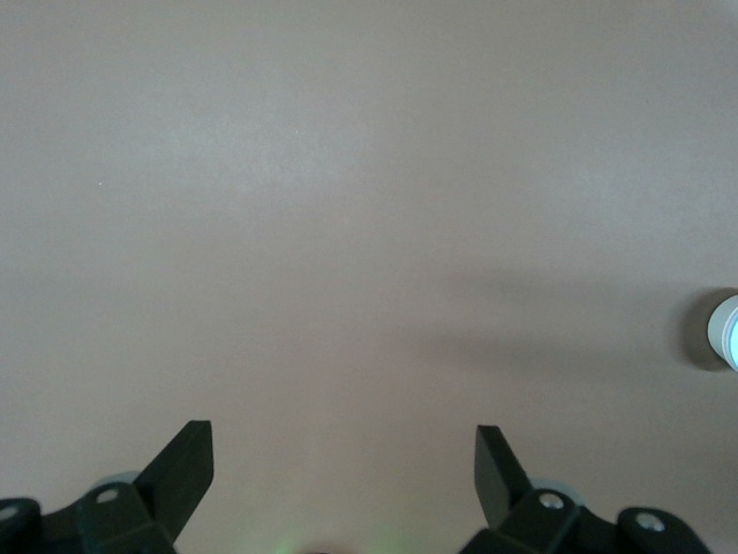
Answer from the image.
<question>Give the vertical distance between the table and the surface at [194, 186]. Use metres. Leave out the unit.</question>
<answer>0.000</answer>
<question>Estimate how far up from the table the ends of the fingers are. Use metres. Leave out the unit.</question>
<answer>0.465</answer>
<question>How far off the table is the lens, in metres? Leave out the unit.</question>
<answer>0.617</answer>
